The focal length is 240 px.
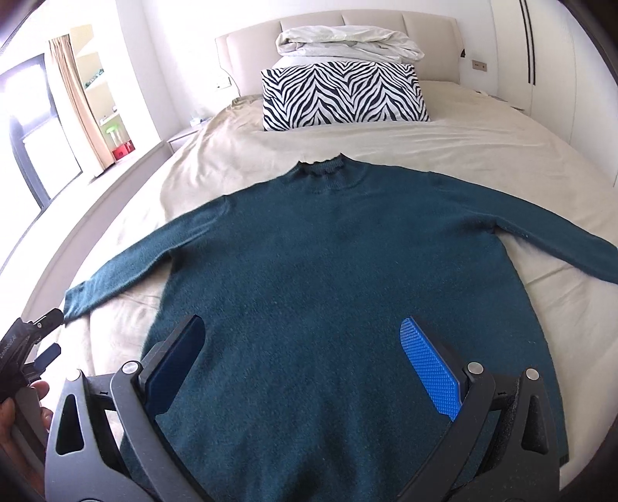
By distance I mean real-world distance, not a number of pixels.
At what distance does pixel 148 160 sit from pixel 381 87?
147.5 cm

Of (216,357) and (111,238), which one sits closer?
(216,357)

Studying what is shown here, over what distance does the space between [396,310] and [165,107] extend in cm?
209.3

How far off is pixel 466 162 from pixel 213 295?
0.53 metres

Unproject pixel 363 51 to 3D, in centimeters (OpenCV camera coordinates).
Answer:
(23.3, -73.1, 64.0)

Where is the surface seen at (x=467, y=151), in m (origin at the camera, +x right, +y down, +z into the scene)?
(0.393, -0.229, 0.426)

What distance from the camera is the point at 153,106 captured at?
52.33 inches

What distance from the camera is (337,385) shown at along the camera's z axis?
0.18 m

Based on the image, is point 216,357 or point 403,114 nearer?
point 216,357

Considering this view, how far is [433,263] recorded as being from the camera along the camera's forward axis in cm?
24.5

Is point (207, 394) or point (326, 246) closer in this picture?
point (207, 394)

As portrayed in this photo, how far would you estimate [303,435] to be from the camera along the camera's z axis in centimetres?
15.3

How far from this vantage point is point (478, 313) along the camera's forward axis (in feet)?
0.63

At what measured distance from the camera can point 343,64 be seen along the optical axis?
0.61 metres

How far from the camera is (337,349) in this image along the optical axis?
0.20 metres

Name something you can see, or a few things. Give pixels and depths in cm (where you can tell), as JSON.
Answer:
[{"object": "dark teal long-sleeved sweater", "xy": [340, 270], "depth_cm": 26.9}, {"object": "zebra-print pillow", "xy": [343, 96], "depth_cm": 63.4}, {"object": "beige bed sheet", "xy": [482, 146], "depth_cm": 43.2}, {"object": "padded headboard", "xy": [247, 50], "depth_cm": 117.4}, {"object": "folded white duvet", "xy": [347, 42]}]

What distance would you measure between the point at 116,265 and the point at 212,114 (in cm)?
170.5

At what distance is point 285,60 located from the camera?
0.74 m
